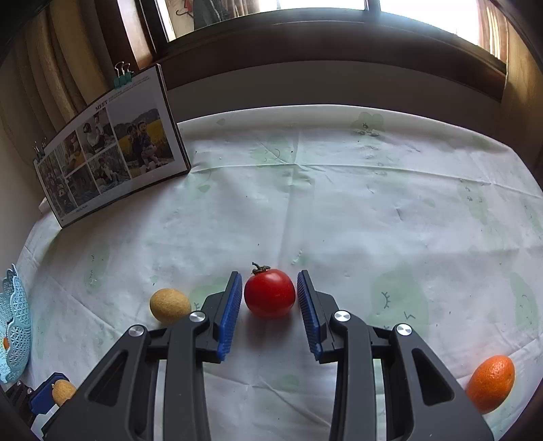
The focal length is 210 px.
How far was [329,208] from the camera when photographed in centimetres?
15.9

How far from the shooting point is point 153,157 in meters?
0.21

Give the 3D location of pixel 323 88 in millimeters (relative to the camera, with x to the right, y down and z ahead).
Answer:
(135, -343, 431)

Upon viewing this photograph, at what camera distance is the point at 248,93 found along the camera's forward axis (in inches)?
18.95

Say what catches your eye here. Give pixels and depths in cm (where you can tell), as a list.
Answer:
- longan (170, 305): 11.1 cm
- tomato (269, 293): 10.4 cm
- kumquat (490, 383)

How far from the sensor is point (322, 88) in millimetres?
433

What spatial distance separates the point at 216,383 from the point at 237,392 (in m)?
0.01

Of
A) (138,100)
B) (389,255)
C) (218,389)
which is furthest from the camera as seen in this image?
(138,100)

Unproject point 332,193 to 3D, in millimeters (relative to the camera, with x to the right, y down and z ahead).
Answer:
(53, -26, 168)

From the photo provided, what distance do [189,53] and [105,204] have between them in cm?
49.3

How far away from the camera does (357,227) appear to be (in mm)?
143

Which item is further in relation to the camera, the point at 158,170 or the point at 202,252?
the point at 158,170

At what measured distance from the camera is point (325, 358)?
0.209 ft

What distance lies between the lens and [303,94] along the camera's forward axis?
455mm

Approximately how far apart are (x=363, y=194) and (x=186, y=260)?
0.504 ft

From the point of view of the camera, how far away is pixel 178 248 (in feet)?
0.53

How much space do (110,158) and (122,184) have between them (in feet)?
0.13

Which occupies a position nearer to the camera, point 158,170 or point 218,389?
point 218,389
